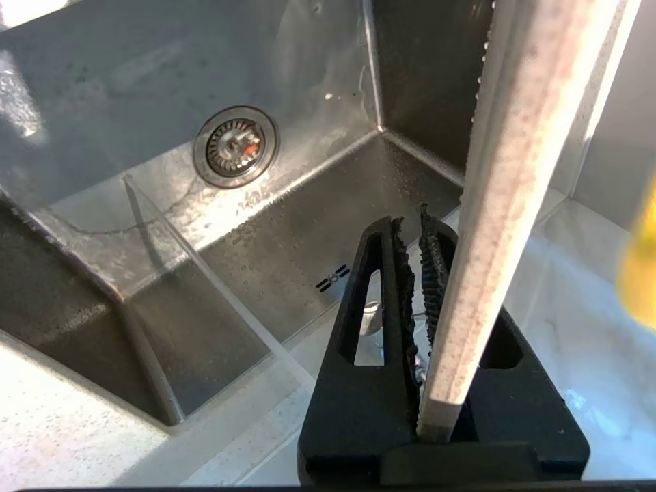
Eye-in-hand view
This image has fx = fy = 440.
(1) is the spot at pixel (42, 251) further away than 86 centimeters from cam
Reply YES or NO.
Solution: NO
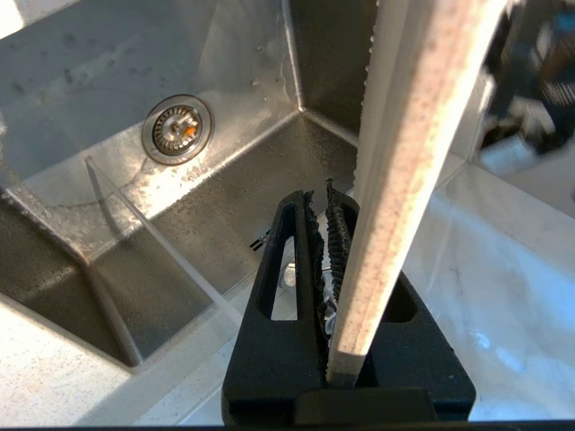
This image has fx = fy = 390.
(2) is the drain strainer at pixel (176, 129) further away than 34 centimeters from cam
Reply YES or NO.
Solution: YES
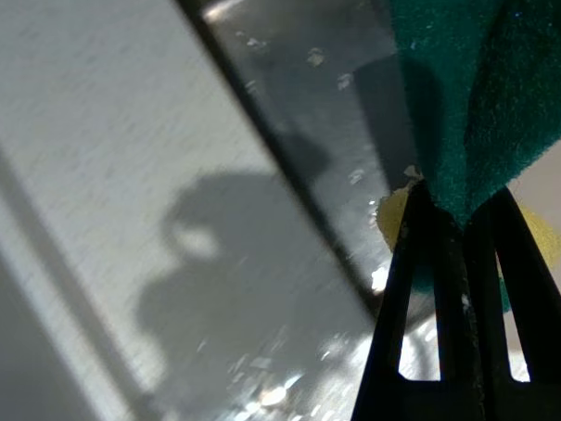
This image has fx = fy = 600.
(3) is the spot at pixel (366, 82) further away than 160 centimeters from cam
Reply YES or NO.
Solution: NO
